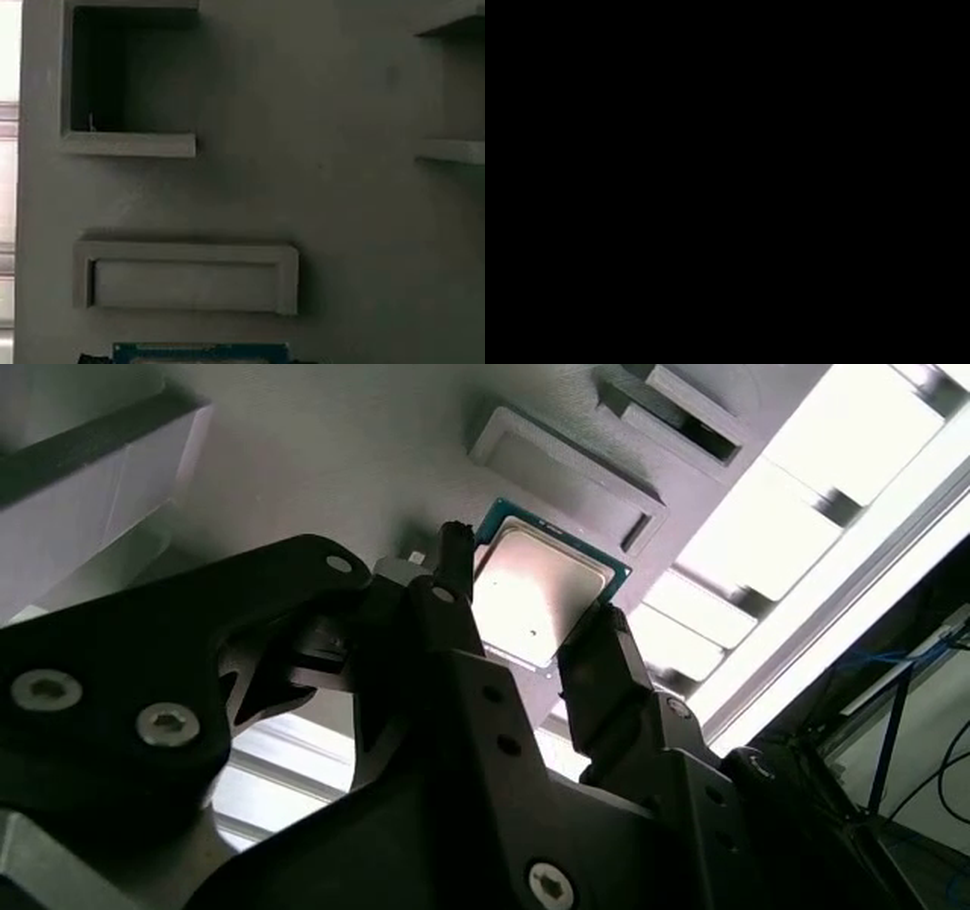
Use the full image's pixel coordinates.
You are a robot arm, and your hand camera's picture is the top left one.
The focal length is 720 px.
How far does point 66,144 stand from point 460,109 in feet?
0.360

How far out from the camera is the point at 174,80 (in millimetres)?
193

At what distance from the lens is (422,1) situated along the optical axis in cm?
19.9

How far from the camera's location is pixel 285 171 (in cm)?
19.9

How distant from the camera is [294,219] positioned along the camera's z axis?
20.0 cm

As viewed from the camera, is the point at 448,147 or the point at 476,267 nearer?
the point at 448,147

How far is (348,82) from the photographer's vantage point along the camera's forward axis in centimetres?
19.8

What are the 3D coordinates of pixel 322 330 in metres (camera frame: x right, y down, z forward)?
(0.021, 0.040, 0.204)

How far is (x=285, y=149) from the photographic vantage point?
0.198 metres

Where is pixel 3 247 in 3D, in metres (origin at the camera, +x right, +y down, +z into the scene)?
(-0.069, 0.019, 0.202)

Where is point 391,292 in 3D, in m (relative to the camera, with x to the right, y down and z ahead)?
(0.040, 0.029, 0.205)

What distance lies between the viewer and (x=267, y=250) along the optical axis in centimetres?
19.0

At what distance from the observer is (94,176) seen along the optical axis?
19.3cm

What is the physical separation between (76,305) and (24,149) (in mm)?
44

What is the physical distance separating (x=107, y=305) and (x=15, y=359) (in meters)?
0.032

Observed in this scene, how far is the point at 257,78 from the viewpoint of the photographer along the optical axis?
19.6 centimetres

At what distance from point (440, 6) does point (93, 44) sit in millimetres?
96

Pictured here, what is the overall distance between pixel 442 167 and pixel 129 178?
85 mm
